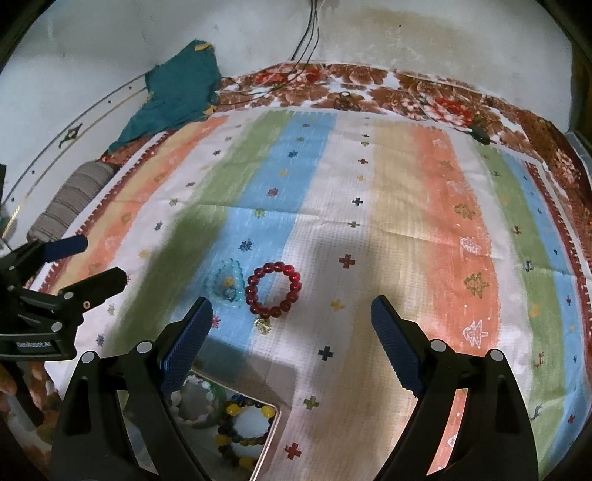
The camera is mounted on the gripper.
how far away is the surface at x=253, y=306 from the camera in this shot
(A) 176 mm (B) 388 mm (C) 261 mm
(C)
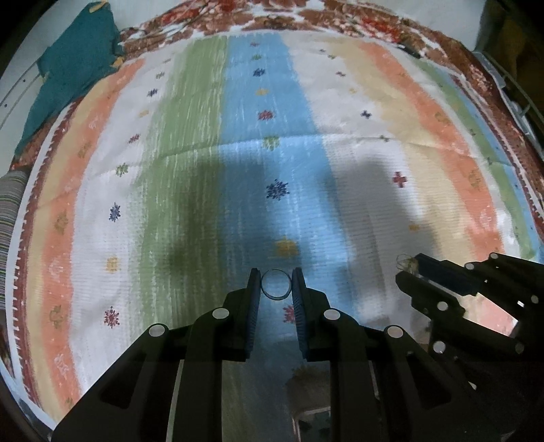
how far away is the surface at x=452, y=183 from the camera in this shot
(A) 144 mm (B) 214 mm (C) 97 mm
(B)
